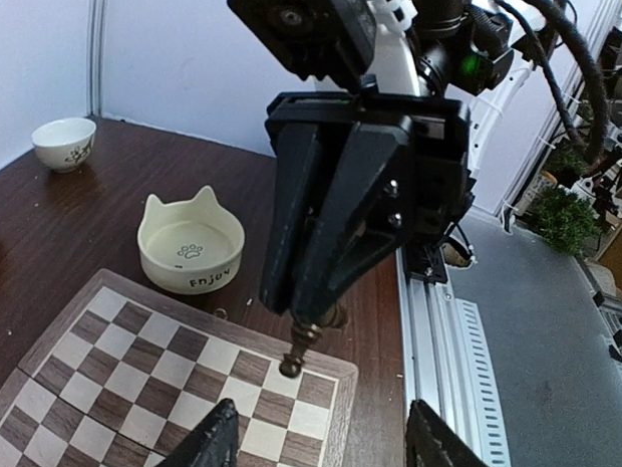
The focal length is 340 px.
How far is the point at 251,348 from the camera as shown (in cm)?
29.3

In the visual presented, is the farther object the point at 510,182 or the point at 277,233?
the point at 510,182

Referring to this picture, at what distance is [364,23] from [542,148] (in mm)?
703

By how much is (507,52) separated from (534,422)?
39.9 cm

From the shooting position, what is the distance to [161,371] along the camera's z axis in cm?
25.1

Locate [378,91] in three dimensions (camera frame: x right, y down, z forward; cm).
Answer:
(3.1, -6.5, 14.4)

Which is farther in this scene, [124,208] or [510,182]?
[510,182]

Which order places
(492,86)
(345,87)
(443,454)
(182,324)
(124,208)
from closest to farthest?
1. (443,454)
2. (345,87)
3. (492,86)
4. (182,324)
5. (124,208)

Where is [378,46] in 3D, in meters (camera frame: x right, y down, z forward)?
(0.027, -0.077, 0.123)

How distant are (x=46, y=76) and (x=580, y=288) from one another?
3.993ft

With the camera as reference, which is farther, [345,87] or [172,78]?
[172,78]

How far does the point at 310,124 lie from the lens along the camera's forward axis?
0.468 ft

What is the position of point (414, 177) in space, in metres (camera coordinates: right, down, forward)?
(0.046, -0.025, 0.145)

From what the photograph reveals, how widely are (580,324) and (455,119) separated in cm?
60.1

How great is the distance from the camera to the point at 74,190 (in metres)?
0.44

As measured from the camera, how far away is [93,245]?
36.5cm

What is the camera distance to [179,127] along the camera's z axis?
2.343 feet

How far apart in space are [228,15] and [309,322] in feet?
2.16

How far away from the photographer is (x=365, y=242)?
15.5 cm

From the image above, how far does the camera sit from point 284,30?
9.9 centimetres

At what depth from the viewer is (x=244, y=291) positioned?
377 millimetres

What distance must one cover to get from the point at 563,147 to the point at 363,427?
716 millimetres

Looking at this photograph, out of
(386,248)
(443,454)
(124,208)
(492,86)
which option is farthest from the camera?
(124,208)
